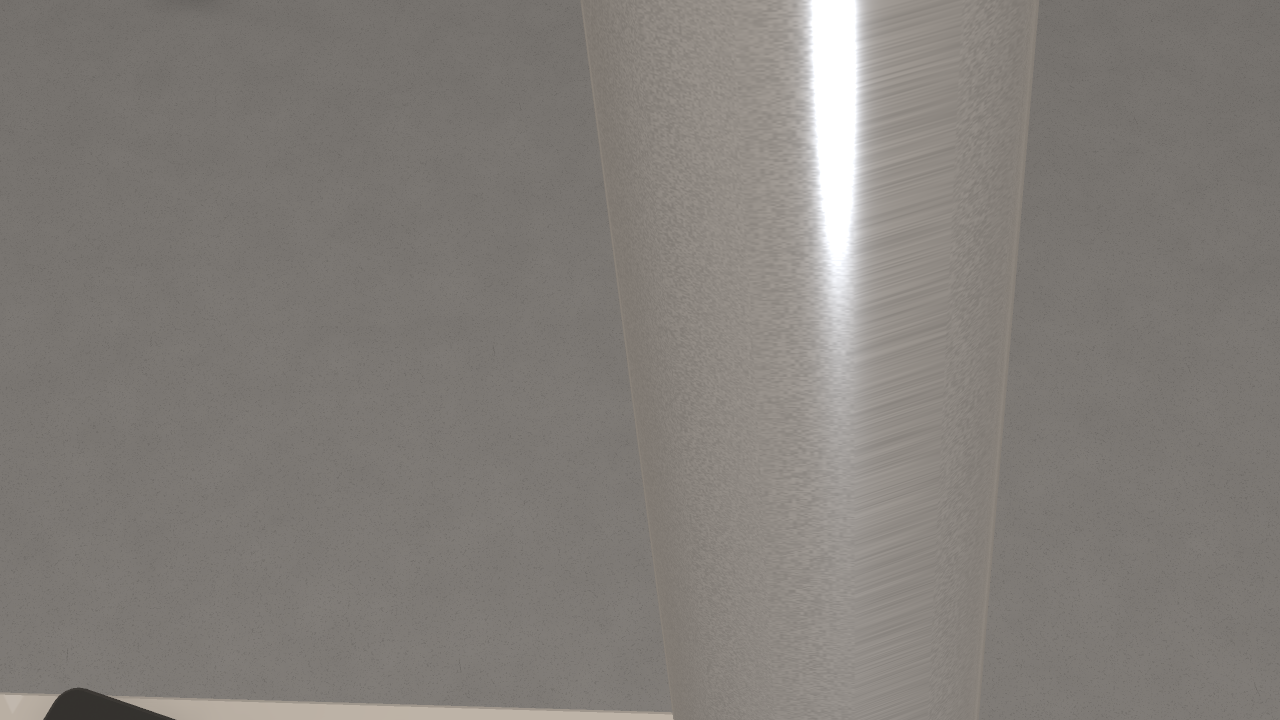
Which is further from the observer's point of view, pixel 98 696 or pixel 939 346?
pixel 98 696

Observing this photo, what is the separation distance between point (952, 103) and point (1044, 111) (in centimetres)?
184.2

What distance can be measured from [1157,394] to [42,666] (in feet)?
3.88

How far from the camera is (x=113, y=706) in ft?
2.41

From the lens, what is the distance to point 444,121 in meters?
2.00

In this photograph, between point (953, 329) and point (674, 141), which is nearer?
point (674, 141)

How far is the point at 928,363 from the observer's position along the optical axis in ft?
0.93

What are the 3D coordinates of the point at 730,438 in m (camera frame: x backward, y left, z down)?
(-0.297, -0.017, 0.014)

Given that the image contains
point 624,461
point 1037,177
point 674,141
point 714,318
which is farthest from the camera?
point 1037,177

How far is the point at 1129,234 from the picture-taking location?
6.206 ft

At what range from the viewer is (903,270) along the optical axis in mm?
267

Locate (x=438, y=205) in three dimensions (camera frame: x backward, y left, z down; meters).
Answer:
(-1.919, 0.239, -0.183)

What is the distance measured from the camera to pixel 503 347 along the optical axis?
1.79 metres

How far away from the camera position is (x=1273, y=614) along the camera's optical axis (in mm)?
1595

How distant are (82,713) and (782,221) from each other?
22.78 inches

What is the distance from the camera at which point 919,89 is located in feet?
0.80

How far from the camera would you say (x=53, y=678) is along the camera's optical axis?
1.55 metres

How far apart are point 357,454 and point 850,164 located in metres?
1.50

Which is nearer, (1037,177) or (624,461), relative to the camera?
(624,461)

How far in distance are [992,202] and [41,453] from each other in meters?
1.60

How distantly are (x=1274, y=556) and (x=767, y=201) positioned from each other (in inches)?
60.13

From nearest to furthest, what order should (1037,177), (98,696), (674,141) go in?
(674,141), (98,696), (1037,177)

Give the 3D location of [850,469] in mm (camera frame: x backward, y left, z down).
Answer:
(-295, -38, 20)
